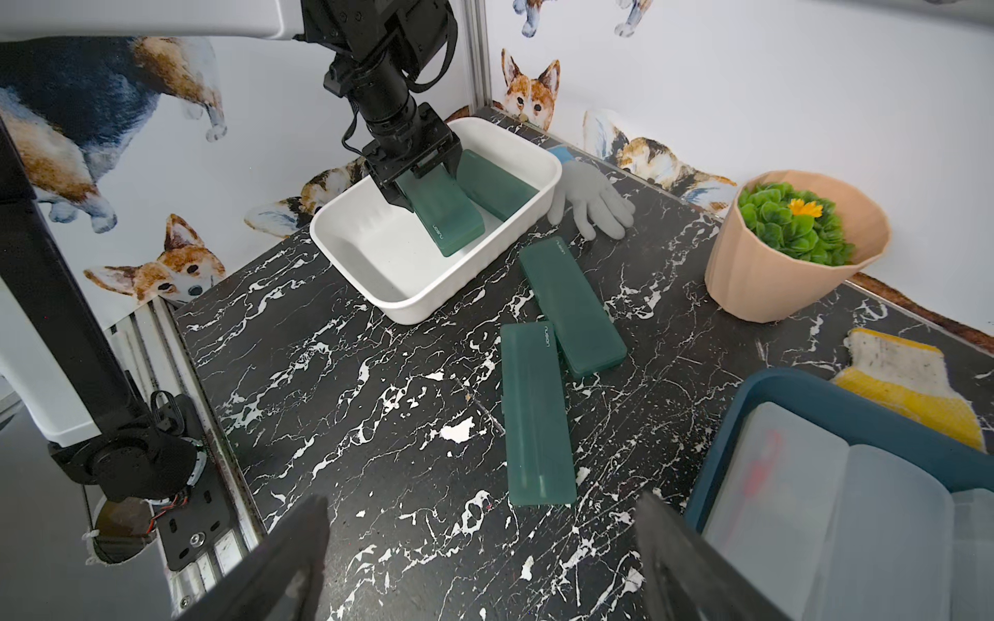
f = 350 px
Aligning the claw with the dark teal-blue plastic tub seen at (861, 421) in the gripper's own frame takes 341 mm right and 133 mm down.
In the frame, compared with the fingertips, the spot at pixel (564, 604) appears lower.
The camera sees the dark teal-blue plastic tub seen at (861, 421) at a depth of 314 mm.
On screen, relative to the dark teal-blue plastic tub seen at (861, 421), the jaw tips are lower.
